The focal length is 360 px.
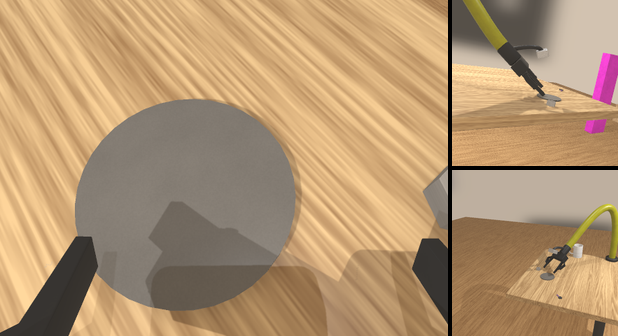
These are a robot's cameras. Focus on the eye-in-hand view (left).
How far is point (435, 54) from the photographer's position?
168 mm

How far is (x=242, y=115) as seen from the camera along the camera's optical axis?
0.157 meters

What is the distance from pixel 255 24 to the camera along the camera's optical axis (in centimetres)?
18.3

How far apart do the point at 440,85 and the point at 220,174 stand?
10.5 cm

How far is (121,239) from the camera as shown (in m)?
0.137

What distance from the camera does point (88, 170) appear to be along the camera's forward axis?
0.493 feet

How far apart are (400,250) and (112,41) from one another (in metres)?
0.164

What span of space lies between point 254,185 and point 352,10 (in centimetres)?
10.8

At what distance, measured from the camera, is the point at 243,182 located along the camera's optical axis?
14.4 cm

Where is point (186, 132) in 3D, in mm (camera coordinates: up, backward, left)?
(15, -155, 16)

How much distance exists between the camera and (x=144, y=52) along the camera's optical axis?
0.180 meters

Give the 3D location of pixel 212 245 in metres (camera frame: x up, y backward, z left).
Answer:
(-0.029, -0.134, 0.004)

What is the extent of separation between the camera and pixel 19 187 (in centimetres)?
15.4

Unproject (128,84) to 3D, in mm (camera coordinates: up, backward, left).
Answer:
(41, -173, 46)

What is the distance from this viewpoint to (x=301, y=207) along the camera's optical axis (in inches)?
5.60

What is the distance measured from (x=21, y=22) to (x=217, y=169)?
0.474 feet

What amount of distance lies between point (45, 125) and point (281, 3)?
134 mm
